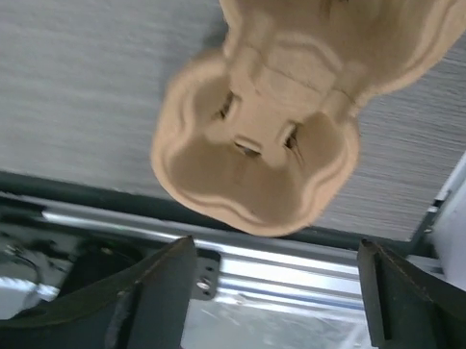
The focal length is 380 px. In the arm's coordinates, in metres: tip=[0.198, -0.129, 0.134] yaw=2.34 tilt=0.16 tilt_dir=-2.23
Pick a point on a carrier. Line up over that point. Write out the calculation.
Carrier: pixel (254, 135)
Where the gripper would land: (285, 113)
Gap right in the picture ~ -0.021 m
Gap up in the picture ~ -0.016 m
Picture right, in the arm's axes = (cos(yaw), sin(yaw)) = (cos(2.34), sin(2.34)) = (-0.696, 0.718)
Picture up, in the arm's axes = (-sin(yaw), cos(yaw)) = (-0.718, -0.696)
Move = gap right * picture right + gap up * picture up = -0.021 * (-0.696, 0.718) + (-0.016) * (-0.718, -0.696) = (0.026, -0.004) m
Target = tip + move = (0.198, -0.129) + (0.026, -0.004) = (0.224, -0.133) m
Length of the move = sqrt(0.026**2 + (-0.004)**2) = 0.026 m
Lined up before moving (within 0.02 m)? 0.026 >= 0.02, so no
